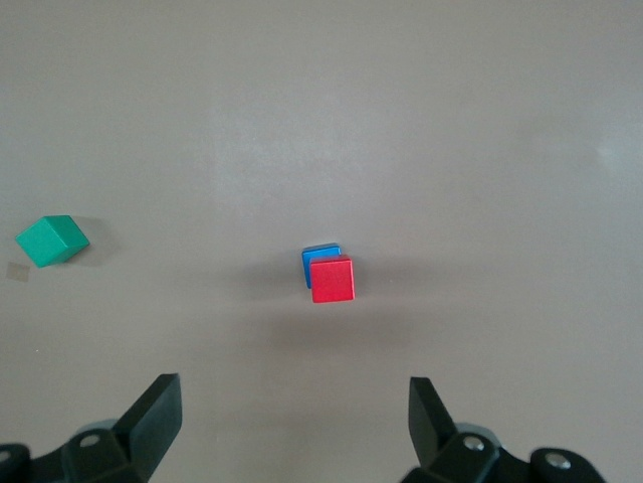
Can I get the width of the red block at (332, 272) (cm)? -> 4.9 centimetres
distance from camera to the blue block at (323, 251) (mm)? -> 506 millimetres
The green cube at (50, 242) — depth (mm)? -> 490 millimetres
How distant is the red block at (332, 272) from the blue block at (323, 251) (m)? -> 0.060 metres
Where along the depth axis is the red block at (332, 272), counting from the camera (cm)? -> 45.2 centimetres
